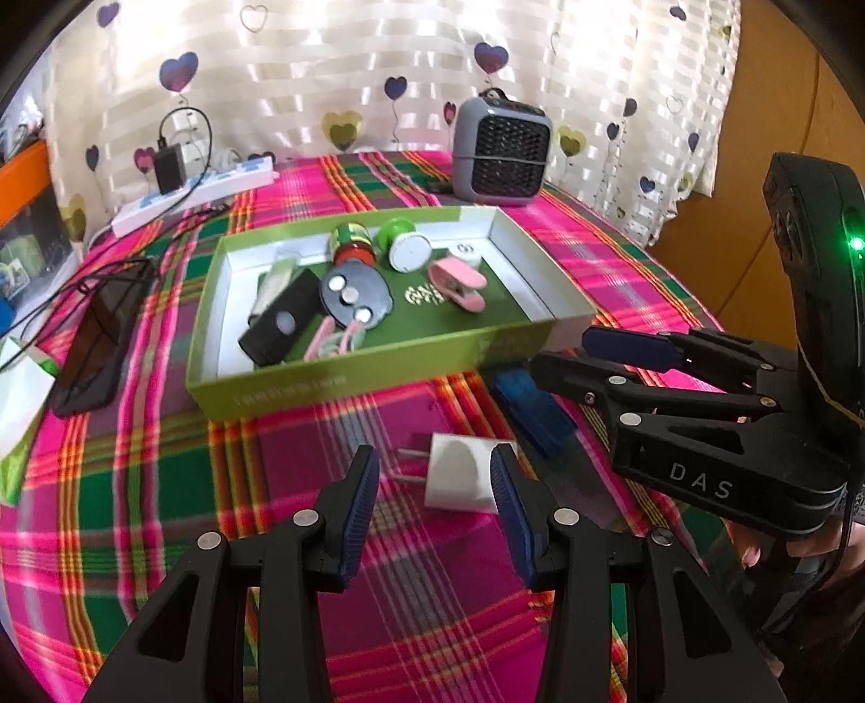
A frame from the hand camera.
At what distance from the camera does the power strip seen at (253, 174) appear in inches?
13.3 inches
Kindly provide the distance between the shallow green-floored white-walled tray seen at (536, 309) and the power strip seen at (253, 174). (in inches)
15.3 inches
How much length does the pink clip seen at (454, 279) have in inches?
1.7 inches
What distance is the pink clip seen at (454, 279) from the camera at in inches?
8.5 inches
